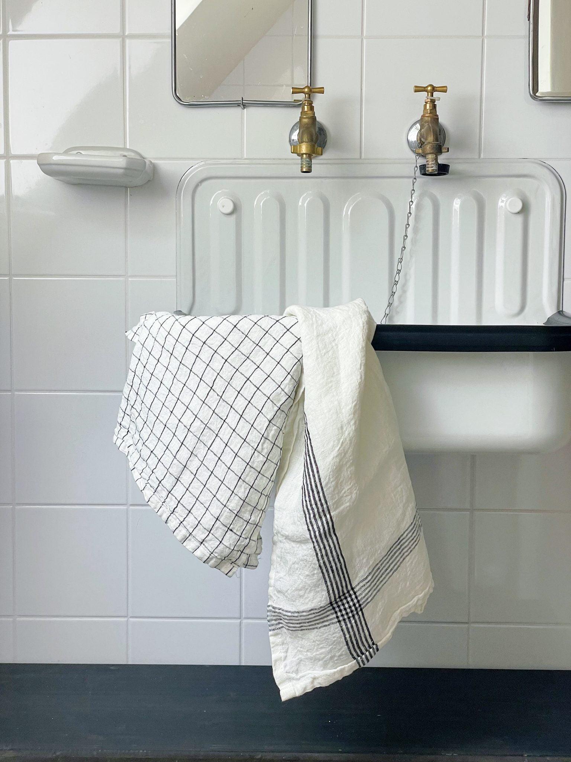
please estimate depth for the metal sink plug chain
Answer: 43.9 in
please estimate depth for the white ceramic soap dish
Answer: 41.7 in
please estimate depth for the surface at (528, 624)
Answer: 46.0 in
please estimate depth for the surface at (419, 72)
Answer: 43.9 in
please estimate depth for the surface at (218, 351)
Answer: 34.9 in
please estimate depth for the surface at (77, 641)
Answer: 46.8 in
